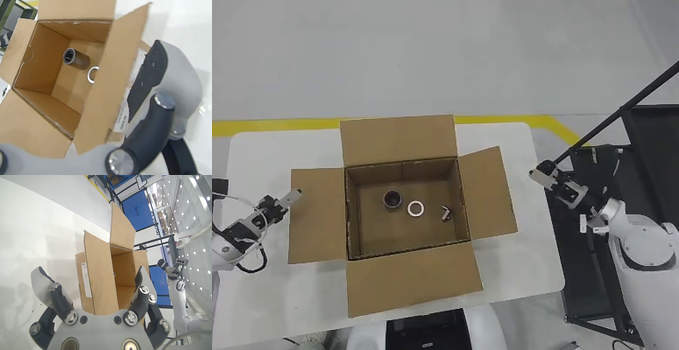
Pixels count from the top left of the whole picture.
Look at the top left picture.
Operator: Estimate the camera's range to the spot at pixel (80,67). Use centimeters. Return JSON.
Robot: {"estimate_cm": 52.8}
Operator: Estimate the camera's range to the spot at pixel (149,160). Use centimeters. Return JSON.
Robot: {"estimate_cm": 7.5}
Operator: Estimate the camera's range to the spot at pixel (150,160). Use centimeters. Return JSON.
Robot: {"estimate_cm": 7.5}
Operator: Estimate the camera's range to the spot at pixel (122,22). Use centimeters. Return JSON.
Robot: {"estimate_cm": 28.6}
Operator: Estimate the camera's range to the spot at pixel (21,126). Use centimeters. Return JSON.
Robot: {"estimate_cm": 41.0}
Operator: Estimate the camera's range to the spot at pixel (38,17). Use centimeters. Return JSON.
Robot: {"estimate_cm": 48.2}
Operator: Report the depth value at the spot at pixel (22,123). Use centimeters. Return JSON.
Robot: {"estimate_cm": 41.2}
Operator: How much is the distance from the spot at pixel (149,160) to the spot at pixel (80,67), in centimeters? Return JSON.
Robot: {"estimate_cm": 47.0}
